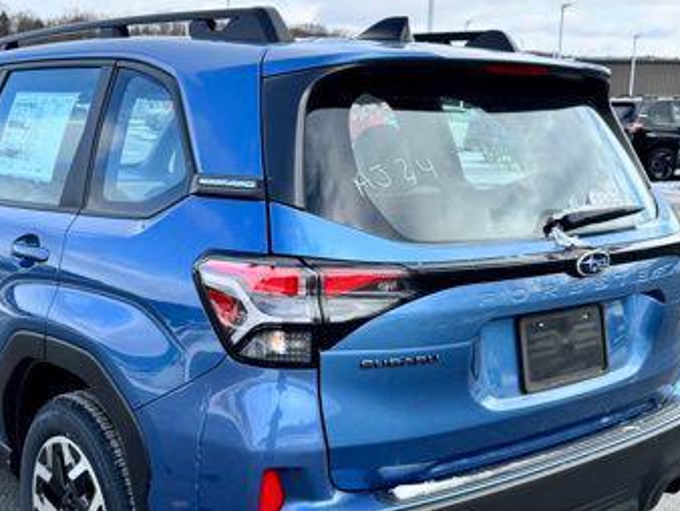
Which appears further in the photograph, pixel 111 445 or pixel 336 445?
pixel 111 445

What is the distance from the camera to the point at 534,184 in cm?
279

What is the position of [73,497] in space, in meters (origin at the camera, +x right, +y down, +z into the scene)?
(-0.80, 0.73, 2.81)

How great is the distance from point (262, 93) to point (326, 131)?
0.19 m

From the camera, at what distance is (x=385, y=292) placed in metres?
2.26

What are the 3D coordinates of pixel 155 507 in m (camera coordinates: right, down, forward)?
(-0.48, 0.65, 2.44)

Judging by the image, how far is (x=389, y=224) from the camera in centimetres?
236

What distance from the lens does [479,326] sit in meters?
2.40

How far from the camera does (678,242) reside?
10.1ft

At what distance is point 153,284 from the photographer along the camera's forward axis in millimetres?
2442

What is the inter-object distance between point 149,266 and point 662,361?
5.21 feet

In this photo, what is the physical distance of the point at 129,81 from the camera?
112 inches

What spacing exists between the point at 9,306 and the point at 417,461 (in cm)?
145

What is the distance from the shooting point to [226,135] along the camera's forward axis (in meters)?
2.44

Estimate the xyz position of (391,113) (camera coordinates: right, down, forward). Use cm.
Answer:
(13, -37, 258)

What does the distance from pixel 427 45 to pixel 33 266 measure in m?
1.39

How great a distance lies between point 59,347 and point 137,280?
0.42 meters

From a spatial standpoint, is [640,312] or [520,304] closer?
[520,304]

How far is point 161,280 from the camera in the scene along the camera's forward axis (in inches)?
95.3

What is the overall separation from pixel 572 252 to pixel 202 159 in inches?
39.7

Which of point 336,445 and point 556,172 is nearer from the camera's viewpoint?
point 336,445
